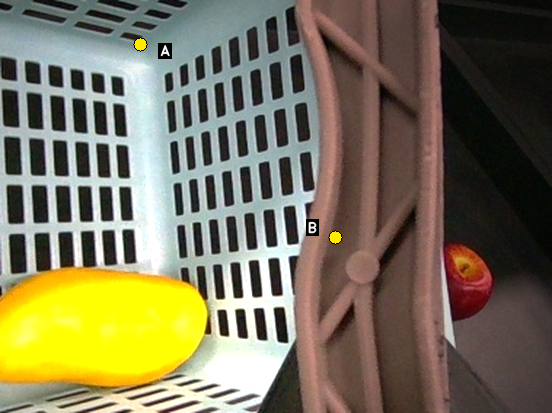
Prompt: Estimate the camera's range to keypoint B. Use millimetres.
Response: 69 millimeters

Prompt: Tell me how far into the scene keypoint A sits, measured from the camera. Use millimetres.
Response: 350 millimeters

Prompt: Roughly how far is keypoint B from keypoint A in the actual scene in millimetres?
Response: 311 millimeters

